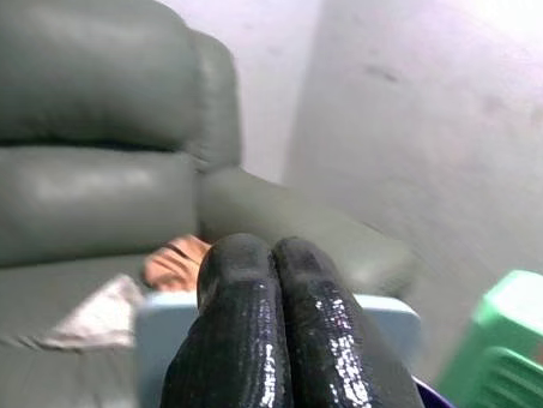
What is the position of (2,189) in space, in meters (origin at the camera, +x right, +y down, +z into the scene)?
(-0.533, -0.030, 0.925)

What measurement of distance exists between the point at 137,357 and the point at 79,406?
0.17 metres

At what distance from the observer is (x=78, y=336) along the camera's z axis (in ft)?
2.55

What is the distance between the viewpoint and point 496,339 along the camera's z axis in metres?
0.82

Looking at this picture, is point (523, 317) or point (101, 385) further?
point (523, 317)

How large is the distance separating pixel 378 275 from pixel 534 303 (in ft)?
0.87

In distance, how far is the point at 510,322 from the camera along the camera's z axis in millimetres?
811

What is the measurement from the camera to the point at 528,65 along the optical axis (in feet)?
3.63

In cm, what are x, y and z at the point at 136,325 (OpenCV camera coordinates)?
(-15.7, 14.1, 54.7)

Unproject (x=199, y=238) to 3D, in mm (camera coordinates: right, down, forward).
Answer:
(-176, 83, 1176)

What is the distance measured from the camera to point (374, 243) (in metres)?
0.97

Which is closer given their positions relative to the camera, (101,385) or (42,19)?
(101,385)

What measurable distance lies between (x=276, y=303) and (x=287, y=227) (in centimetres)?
95.4

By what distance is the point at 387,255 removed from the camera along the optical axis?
0.95 meters

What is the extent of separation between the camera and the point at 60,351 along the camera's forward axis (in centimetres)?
75.0

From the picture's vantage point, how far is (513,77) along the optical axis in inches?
44.63

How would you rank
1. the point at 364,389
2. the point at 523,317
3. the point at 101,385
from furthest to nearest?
the point at 523,317
the point at 101,385
the point at 364,389

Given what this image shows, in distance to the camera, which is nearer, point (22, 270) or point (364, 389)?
point (364, 389)

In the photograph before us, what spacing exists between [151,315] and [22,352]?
0.33m

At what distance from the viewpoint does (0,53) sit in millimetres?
902

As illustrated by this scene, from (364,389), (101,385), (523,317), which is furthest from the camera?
(523,317)

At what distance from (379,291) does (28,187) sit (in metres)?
0.71
